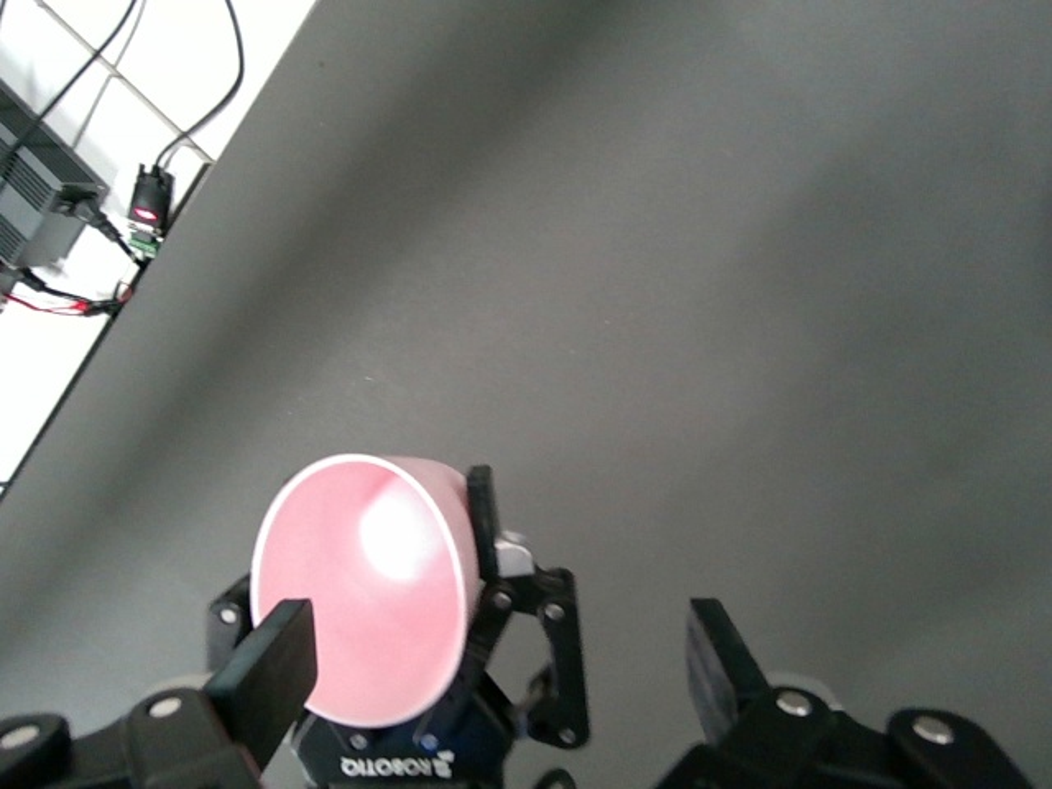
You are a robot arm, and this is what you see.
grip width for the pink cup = 2.8 inches
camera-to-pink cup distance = 9.5 inches
